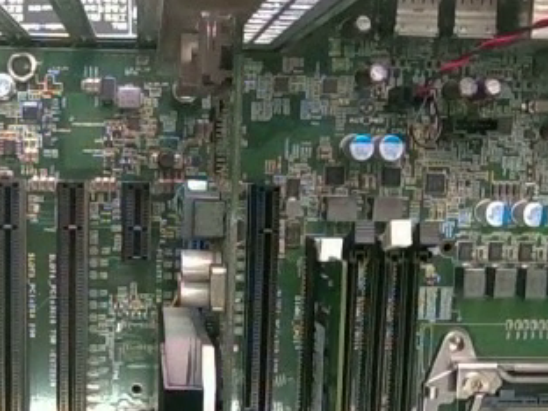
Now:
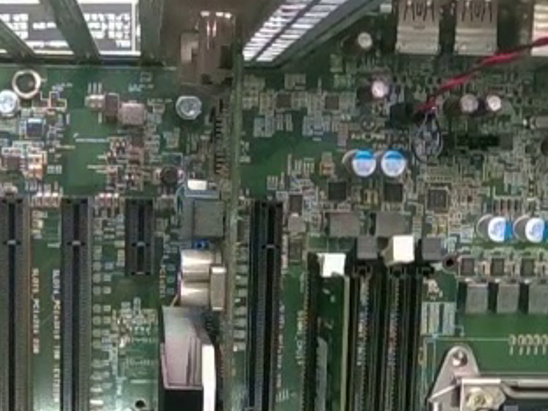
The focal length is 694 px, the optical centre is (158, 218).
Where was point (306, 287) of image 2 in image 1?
[303, 271]
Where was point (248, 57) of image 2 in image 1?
[246, 39]
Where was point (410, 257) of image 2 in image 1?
[407, 241]
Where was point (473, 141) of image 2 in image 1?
[472, 125]
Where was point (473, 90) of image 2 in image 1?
[472, 73]
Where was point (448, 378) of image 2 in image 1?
[445, 363]
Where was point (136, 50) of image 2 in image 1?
[132, 32]
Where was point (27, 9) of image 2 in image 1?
out of view
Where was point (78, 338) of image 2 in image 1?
[74, 322]
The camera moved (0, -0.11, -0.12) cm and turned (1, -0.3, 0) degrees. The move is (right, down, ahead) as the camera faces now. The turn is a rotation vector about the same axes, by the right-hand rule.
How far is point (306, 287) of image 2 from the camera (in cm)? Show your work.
In image 1: (303, 271)
Lens distortion: small
Without the rotation = (303, 271) rotated by (-1, 0.3, 0) degrees = (307, 283)
Disparity in y = 283 - 287 = -4 px, too small to triangulate
Estimated depth ≈ 22.9 cm
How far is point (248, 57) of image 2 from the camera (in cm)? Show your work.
In image 1: (246, 39)
Lens distortion: small
Without the rotation = (246, 39) rotated by (-1, 0.3, 0) degrees = (249, 52)
Disparity in y = 52 - 57 = -5 px, too small to triangulate
Estimated depth ≈ 20.6 cm
